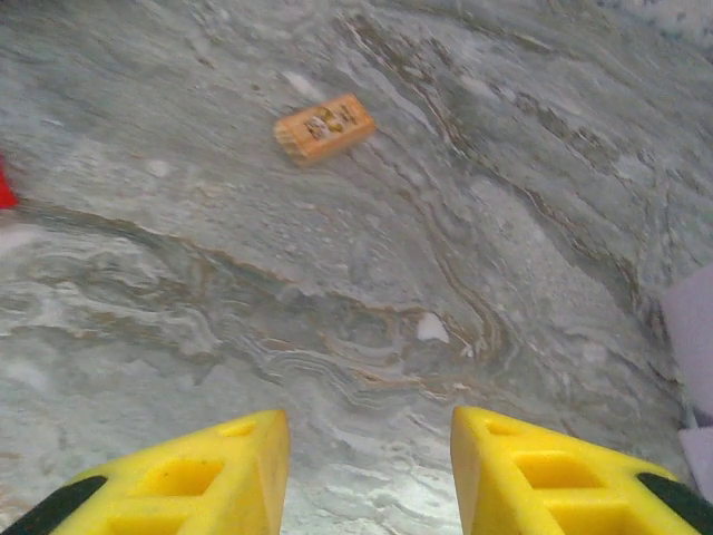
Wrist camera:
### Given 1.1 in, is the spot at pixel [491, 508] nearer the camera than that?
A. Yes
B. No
B

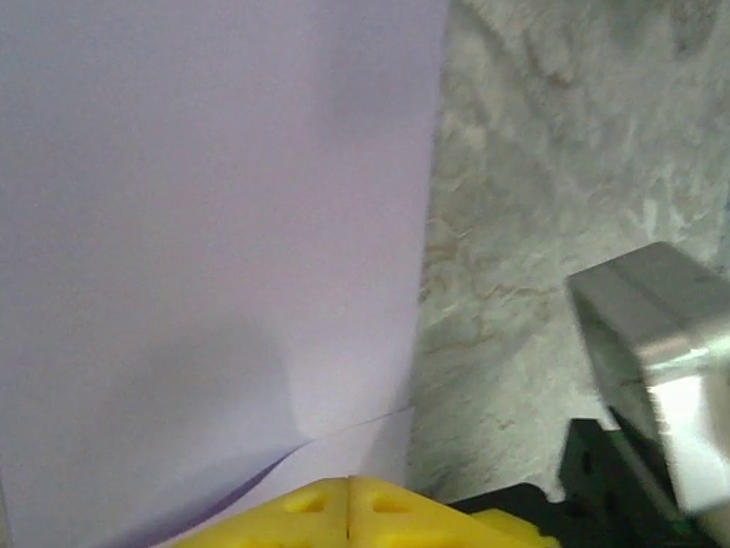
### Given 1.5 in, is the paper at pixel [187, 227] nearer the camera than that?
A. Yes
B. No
B

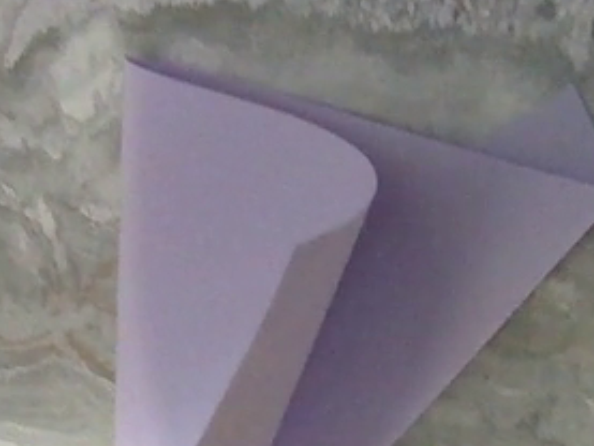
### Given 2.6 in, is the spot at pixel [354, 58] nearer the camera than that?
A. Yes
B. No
B

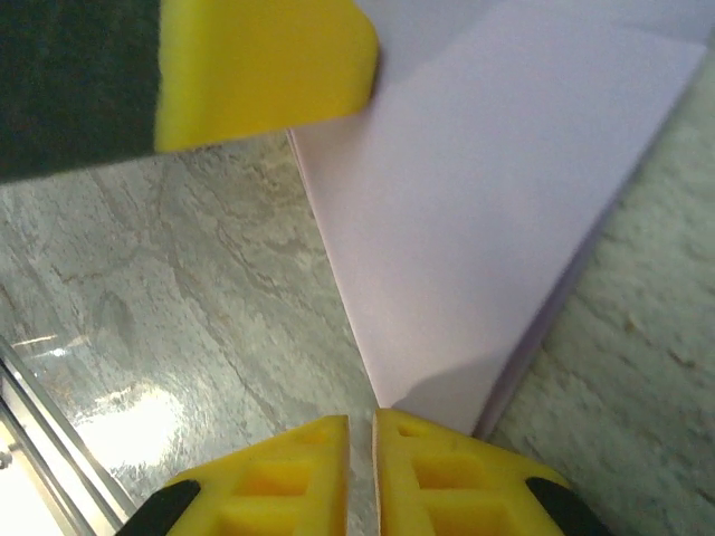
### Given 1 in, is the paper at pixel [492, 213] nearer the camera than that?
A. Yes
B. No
B

